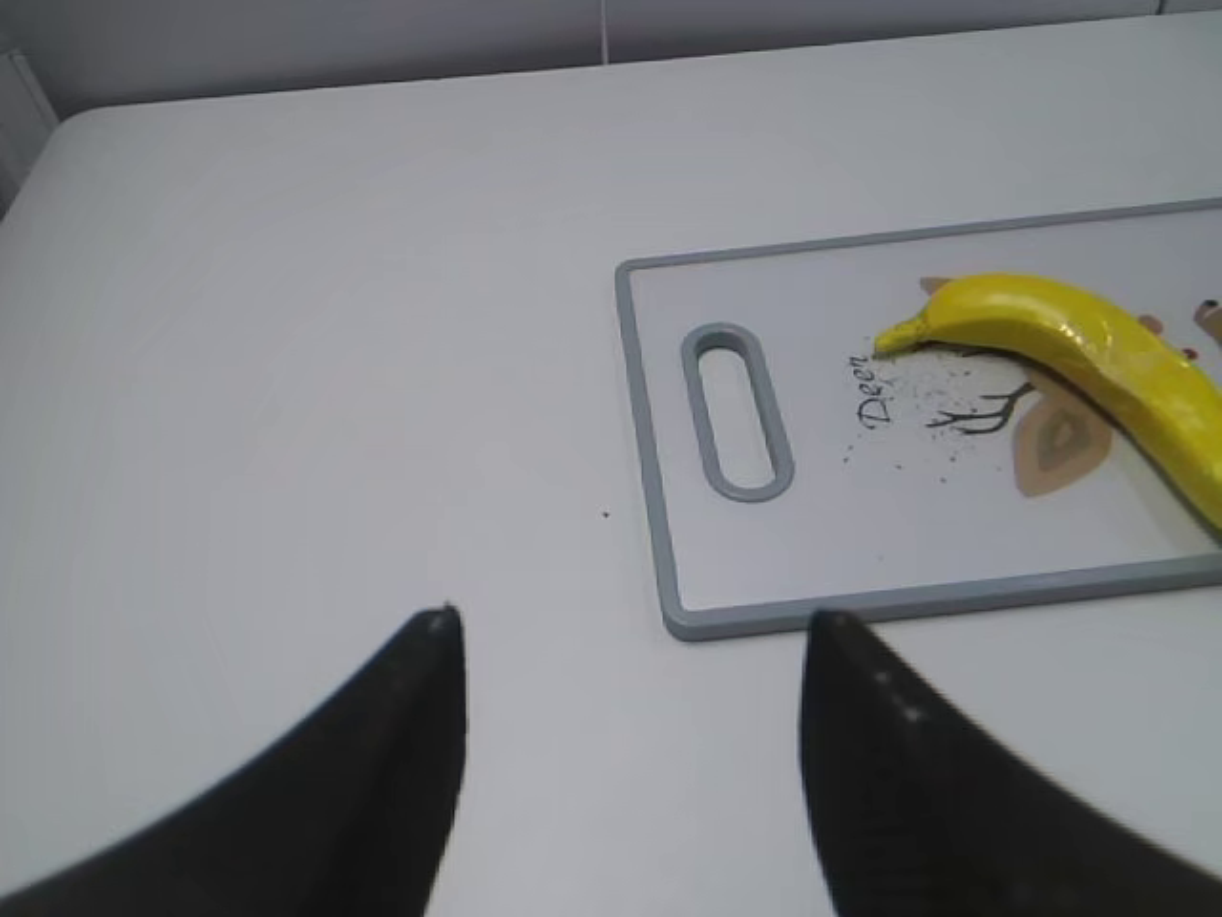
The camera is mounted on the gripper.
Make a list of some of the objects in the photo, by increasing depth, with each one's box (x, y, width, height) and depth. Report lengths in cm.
1. yellow banana: [874, 273, 348, 256]; 39.7 cm
2. white cutting board: [619, 204, 603, 434]; 40.8 cm

